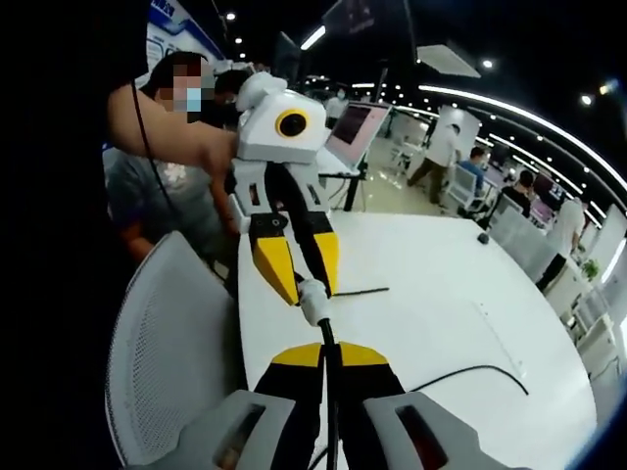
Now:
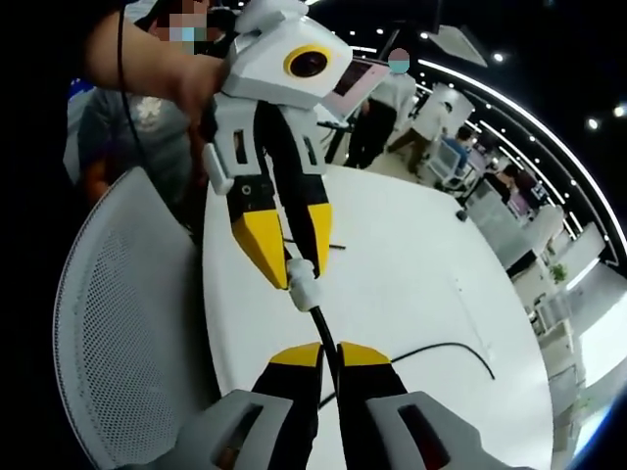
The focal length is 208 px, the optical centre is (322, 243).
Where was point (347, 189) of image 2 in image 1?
[368, 233]
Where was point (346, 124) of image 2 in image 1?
[357, 172]
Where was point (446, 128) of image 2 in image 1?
[459, 151]
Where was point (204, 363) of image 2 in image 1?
hidden
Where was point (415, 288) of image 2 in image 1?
[440, 318]
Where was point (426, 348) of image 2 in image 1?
[454, 373]
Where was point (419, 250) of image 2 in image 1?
[442, 281]
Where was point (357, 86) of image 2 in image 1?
[361, 132]
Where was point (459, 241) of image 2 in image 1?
[482, 264]
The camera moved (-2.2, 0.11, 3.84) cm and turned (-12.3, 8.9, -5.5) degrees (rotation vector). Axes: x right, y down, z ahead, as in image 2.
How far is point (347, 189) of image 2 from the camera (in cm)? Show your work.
Match in image 1: (368, 233)
Lens distortion: small
With the camera's turn undone = (368, 233) rotated by (12.3, -8.9, 5.5) degrees = (339, 191)
Shift in x = 339 − 347 = -8 px, too small to triangulate
Depth ≈ 58.6 cm
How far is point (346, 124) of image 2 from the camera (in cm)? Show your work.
Match in image 1: (357, 172)
Lens distortion: too large to triangulate
Depth ≈ 53.1 cm
